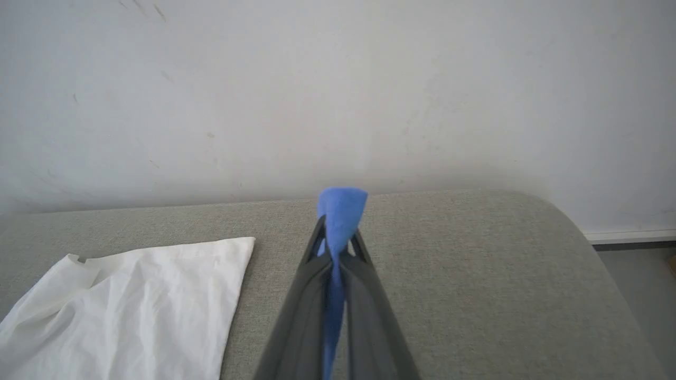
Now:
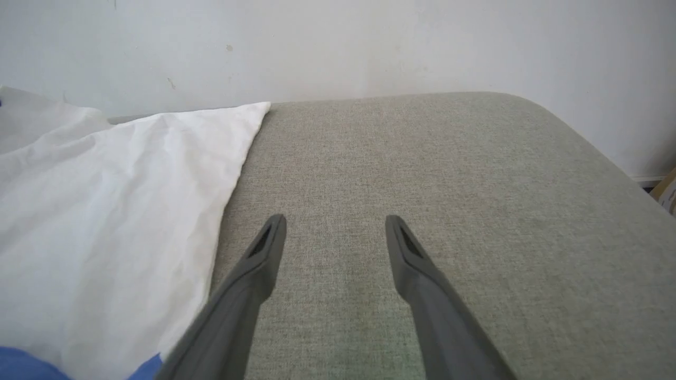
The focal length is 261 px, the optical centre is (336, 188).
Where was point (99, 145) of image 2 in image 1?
[76, 318]
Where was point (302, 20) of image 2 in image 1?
[288, 113]
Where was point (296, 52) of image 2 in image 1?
[284, 140]
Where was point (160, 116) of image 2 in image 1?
[136, 261]
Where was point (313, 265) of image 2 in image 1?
out of view
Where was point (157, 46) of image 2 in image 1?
[130, 137]
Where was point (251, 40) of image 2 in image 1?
[232, 131]
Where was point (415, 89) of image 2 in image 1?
[425, 167]
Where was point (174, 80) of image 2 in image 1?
[155, 164]
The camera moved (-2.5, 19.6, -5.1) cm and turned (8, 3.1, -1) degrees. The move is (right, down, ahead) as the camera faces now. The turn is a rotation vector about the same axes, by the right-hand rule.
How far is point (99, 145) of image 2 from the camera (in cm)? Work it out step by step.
Same point in image 1: (76, 318)
Lens distortion: too large to triangulate
Depth by eye ~ 25.5 cm
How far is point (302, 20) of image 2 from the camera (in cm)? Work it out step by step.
Same point in image 1: (288, 113)
Lens distortion: small
Without the rotation = (288, 113) rotated by (-8, -3.1, 1) degrees = (276, 150)
Disparity in y = 150 - 20 = 130 px
Pixels from centre = 150 - 188 = -38 px
Depth = (focal length * move down - pixels from centre * move ahead) / disparity = (261 * 19.6 - (-38) * (-5.1)) / 130 = (5115.6 - 193.8) / 130 = 4921.8 / 130 = 37.9 cm
